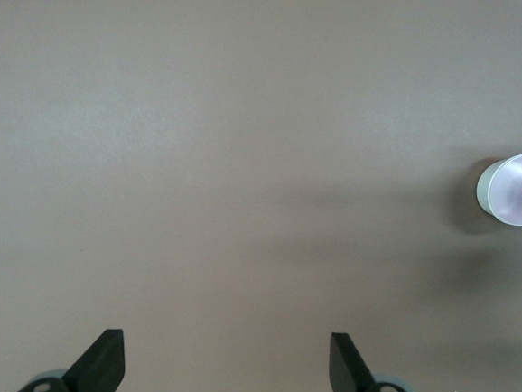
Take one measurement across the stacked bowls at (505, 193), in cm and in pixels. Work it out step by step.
True size: about 10.7 cm
Endpoints: (505, 159), (505, 223)
Size in the image = 223 - 159 = 64 px
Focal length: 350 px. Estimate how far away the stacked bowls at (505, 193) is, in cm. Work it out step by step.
Distance from the camera = focal length * true size / size in the image = 350 * 10.7 / 64 = 58.5 cm
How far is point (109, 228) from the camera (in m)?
0.595
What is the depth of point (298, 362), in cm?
65.2
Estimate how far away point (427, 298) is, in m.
0.643
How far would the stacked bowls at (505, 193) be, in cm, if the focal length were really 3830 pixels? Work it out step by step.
Distance from the camera = focal length * true size / size in the image = 3830 * 10.7 / 64 = 640.3 cm
